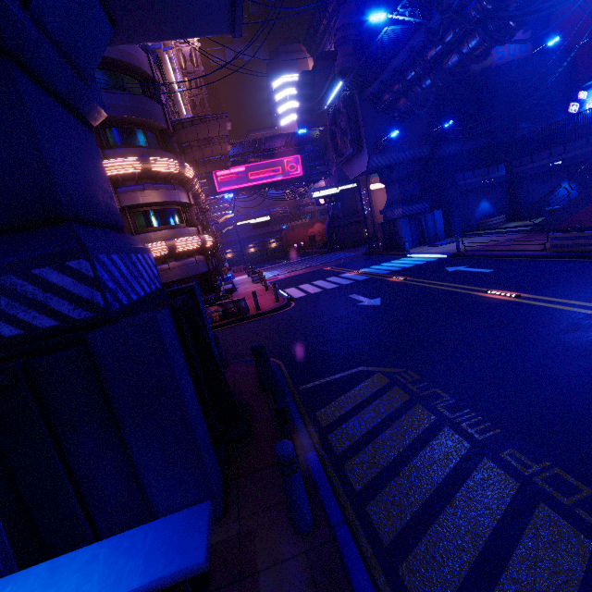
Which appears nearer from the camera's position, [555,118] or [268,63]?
[555,118]

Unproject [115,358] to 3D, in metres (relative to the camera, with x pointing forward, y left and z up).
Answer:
(3.20, 1.95, -0.67)

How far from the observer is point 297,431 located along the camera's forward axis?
507 centimetres

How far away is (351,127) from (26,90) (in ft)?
77.5

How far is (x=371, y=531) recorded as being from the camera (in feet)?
11.0

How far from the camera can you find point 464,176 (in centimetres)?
2595

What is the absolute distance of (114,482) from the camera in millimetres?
3533

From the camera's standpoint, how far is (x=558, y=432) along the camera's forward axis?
4.07m

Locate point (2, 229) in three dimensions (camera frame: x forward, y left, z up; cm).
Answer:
(361, 358, 81)

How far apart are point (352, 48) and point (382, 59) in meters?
11.8

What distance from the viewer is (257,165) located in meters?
40.4

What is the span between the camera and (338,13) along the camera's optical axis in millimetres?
27828

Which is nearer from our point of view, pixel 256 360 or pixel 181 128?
pixel 256 360

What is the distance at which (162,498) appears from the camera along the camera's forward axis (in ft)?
11.6

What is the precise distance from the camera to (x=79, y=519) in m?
3.42

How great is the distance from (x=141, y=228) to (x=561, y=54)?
3745 centimetres

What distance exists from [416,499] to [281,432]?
2.31 metres

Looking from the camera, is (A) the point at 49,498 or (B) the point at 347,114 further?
(B) the point at 347,114

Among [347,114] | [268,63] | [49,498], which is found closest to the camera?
[49,498]

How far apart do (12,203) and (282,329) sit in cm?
899

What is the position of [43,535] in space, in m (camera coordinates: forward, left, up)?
(3.36, 2.87, -2.71)

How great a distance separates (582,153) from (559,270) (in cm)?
1754

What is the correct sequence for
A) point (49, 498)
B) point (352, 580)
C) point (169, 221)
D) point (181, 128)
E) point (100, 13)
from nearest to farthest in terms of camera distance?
1. point (352, 580)
2. point (49, 498)
3. point (100, 13)
4. point (169, 221)
5. point (181, 128)
